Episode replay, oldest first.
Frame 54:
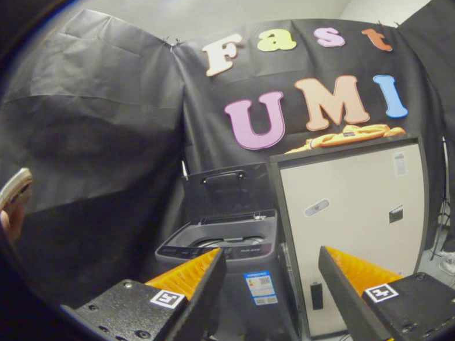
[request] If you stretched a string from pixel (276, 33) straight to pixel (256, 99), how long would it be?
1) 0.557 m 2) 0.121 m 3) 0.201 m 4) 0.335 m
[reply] 1
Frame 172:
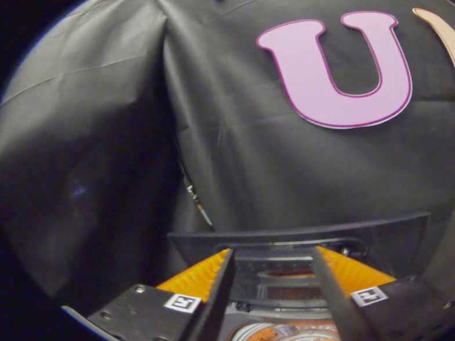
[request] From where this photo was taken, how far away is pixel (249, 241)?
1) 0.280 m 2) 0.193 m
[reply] 2
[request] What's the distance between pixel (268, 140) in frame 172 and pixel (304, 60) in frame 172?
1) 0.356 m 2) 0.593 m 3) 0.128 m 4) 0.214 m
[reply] 4
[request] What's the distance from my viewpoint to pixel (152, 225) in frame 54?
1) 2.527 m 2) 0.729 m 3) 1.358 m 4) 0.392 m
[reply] 2
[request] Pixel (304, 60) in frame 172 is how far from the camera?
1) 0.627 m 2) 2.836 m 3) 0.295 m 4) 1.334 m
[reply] 3
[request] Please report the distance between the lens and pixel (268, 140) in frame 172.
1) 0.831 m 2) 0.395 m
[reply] 2
